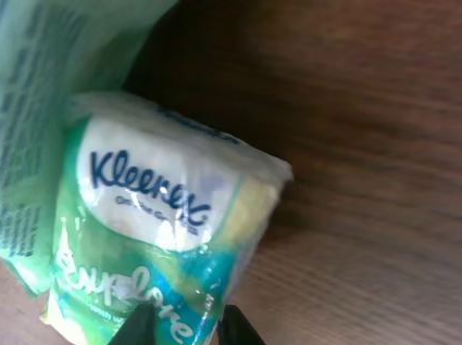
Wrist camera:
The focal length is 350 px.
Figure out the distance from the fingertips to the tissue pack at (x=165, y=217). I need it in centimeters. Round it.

Close to 4 cm.

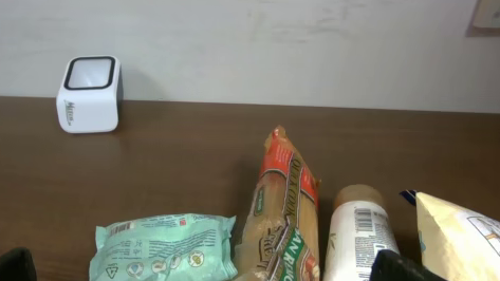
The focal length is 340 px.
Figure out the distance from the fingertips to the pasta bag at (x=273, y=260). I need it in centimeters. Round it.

Close to 16 cm.

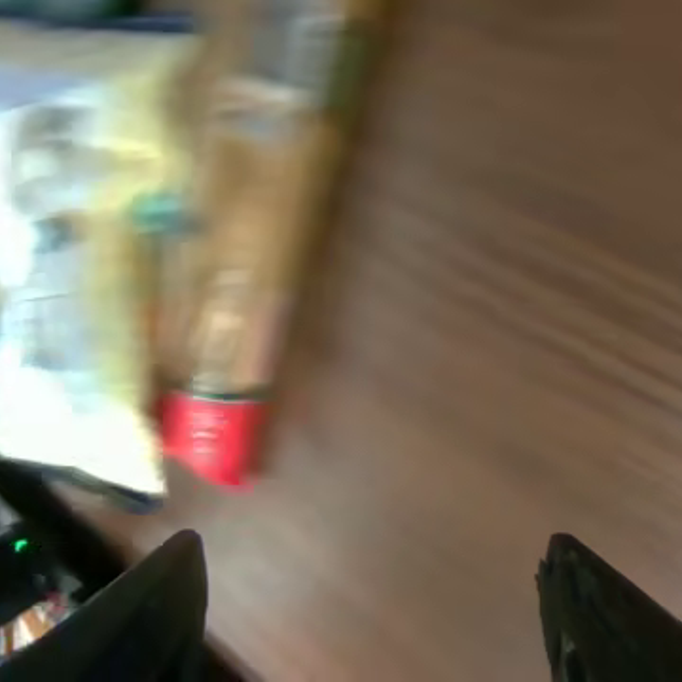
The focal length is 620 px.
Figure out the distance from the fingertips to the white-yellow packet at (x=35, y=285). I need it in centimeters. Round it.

Close to 21 cm.

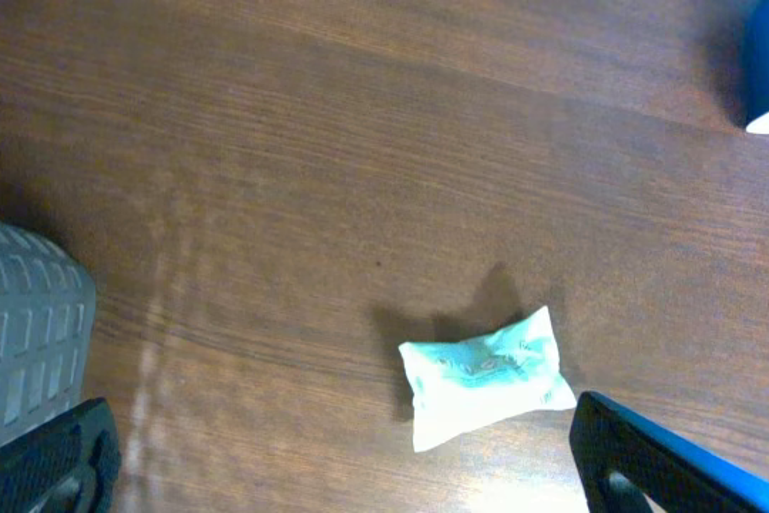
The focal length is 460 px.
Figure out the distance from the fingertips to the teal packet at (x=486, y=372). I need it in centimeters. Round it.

Close to 27 cm.

